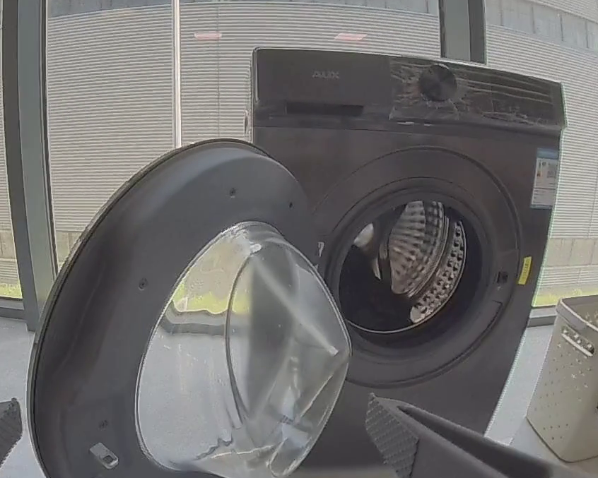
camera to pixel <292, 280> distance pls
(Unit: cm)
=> 40.3
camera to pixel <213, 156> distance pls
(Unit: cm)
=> 31.7
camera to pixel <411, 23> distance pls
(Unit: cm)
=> 116.7
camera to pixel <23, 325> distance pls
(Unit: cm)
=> 111.7
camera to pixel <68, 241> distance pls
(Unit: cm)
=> 116.2
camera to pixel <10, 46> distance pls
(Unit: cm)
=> 81.5
